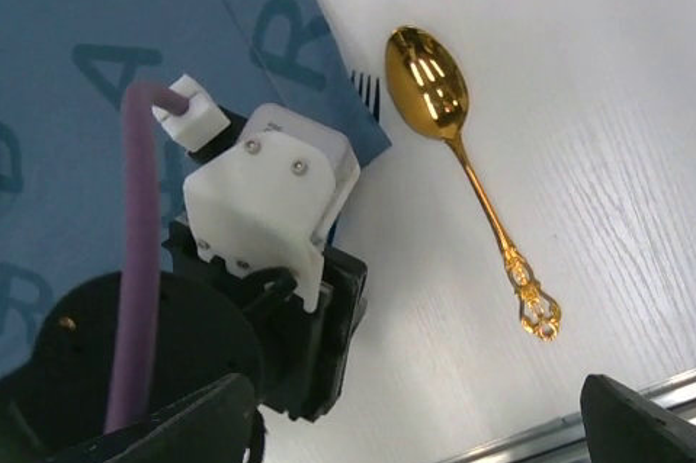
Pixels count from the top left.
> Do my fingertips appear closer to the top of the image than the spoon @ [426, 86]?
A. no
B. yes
A.
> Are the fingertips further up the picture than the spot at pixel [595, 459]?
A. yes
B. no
A.
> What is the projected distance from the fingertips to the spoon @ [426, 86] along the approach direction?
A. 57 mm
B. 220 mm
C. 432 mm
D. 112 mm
B.
